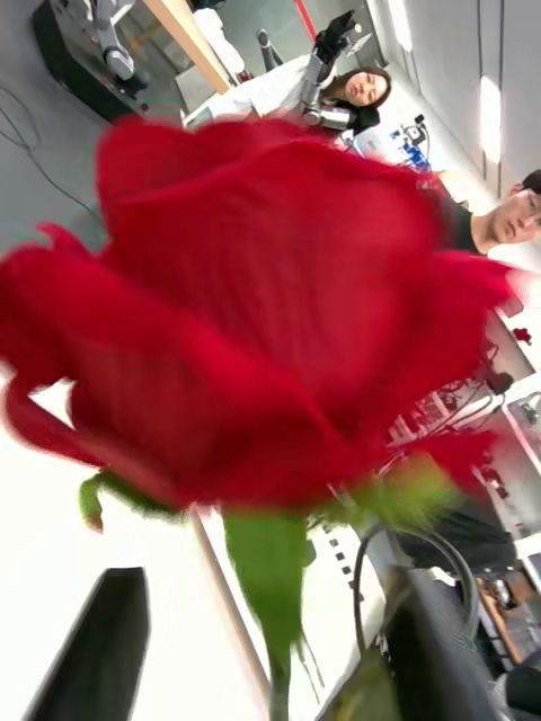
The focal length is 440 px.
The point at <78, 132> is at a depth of 2.61 meters.
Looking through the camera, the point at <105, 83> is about 2.84 meters away.
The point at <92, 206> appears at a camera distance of 2.32 meters.
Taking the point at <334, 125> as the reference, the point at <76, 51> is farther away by 0.49 meters.
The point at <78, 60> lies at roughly 2.63 meters from the camera.
